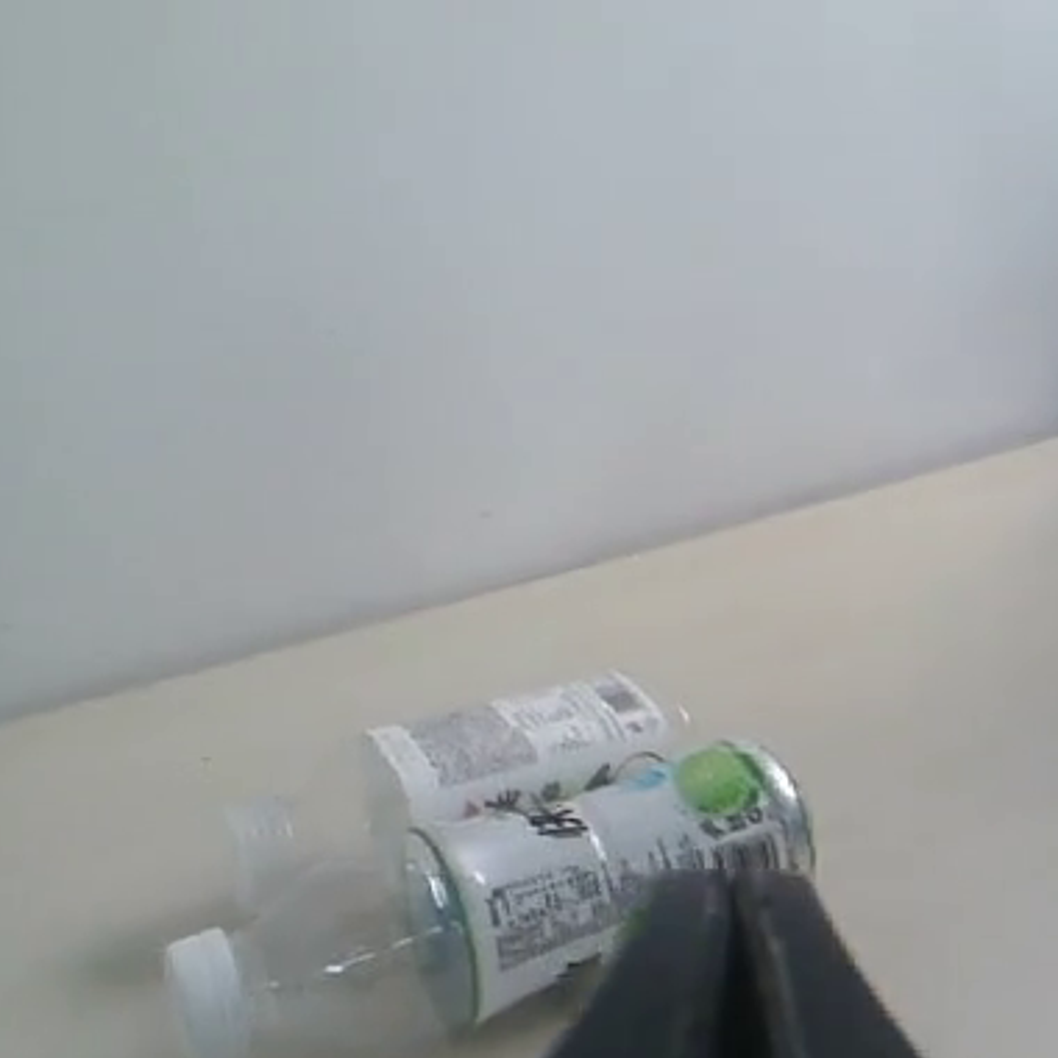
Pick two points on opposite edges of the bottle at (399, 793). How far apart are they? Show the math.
Physical span ≈ 16.9 cm
Edge pixels: (237, 863), (644, 690)
Apparent span = √((644 - 237)² + (863 - 690)²) = 442 px
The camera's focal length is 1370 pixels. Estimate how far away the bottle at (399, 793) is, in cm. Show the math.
Distance = focal length · physical span / apparent span = 1370 · 16.9 / 442 = 52.4 cm
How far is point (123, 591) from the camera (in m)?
0.645
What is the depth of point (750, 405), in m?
0.862
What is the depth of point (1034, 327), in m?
1.018
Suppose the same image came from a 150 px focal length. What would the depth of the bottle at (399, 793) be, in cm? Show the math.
Distance = focal length · physical span / apparent span = 150 · 16.9 / 442 = 5.7 cm
